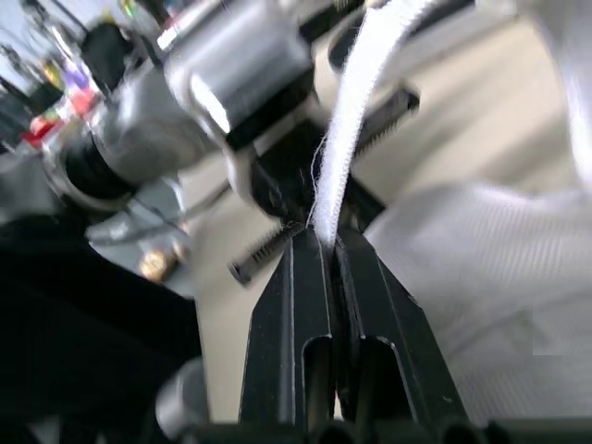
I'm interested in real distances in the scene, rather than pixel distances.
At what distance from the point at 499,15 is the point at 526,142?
0.111 metres

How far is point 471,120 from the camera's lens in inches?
8.14

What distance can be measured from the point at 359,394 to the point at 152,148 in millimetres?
206

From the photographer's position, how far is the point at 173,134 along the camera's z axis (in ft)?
0.722

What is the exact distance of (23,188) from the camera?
0.836ft

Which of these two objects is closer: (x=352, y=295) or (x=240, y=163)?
(x=352, y=295)

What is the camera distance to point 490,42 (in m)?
0.230

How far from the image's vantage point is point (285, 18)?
0.112 m

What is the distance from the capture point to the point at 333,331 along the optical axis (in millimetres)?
61

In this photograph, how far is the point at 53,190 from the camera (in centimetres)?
25.6

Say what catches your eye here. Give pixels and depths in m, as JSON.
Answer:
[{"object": "white strap", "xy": [356, 103], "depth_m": 0.085}]

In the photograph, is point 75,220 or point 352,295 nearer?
point 352,295

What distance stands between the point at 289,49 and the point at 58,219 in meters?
0.232

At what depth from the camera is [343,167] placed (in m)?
0.083

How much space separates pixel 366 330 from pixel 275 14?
99 millimetres

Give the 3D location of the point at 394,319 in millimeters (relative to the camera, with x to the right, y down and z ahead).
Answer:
(17, 17, 63)

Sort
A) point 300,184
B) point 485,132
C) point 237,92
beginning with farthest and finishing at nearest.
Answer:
point 485,132
point 300,184
point 237,92

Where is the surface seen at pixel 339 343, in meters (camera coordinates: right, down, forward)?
(0.007, 0.021, 0.062)
